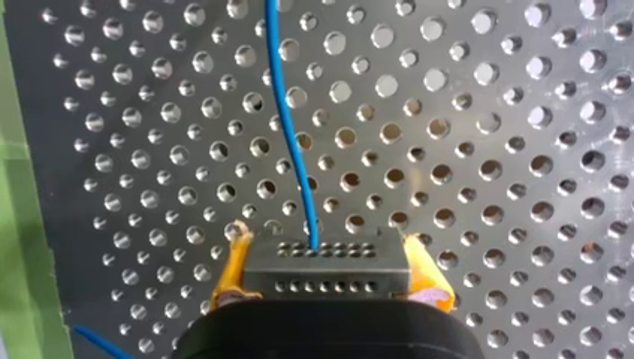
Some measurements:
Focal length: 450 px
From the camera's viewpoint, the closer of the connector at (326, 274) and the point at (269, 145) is the connector at (326, 274).
